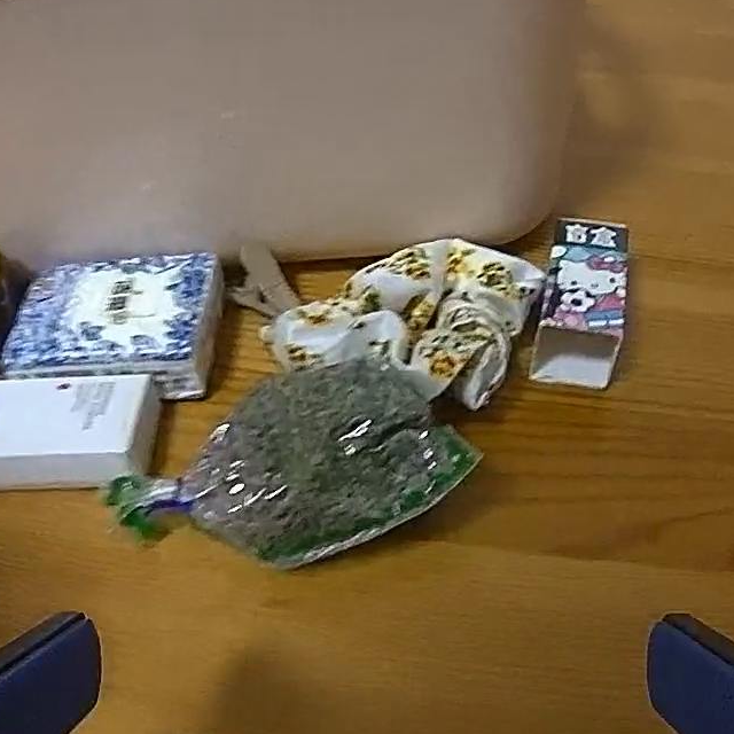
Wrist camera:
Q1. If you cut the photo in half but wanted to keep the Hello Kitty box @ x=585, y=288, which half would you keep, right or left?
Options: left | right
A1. right

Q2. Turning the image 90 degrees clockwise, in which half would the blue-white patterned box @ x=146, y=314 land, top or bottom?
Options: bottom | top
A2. top

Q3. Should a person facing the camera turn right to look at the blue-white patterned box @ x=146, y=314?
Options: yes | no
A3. yes

